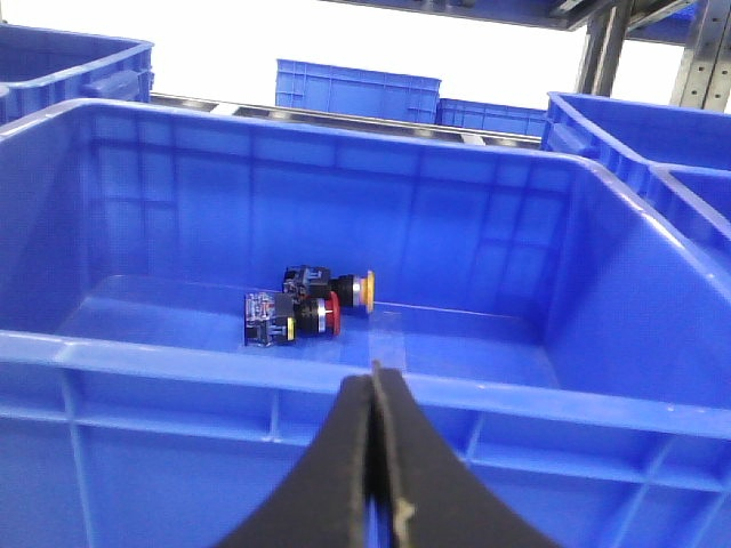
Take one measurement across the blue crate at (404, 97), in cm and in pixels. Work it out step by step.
Actual span ≈ 42.4 cm
Opposite edges: (276, 82), (436, 102)
Span in the image = √((436 - 276)² + (102 - 82)²) = 161 px
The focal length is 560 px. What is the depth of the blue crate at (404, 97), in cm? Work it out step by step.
Distance from the camera = focal length × actual span / span in the image = 560 × 42.4 / 161 = 147.5 cm
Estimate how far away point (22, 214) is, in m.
0.38
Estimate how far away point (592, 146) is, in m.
0.58
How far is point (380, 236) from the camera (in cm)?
49.8
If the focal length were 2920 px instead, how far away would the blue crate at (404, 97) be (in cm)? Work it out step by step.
Distance from the camera = focal length × actual span / span in the image = 2920 × 42.4 / 161 = 769.0 cm
